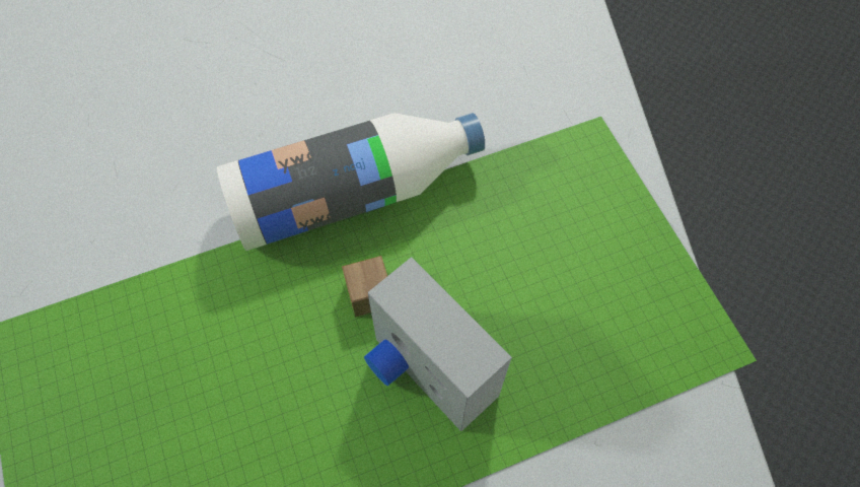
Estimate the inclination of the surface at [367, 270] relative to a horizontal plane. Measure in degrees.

0 degrees

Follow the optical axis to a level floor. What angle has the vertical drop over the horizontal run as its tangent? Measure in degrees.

63 degrees

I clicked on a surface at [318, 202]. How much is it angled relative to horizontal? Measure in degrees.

59 degrees

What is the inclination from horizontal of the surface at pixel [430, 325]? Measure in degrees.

0 degrees

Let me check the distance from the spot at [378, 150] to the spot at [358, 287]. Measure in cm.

9.7 cm

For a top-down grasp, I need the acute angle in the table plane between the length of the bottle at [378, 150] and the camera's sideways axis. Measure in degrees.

21 degrees

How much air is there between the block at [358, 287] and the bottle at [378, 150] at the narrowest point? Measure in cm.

3.8 cm

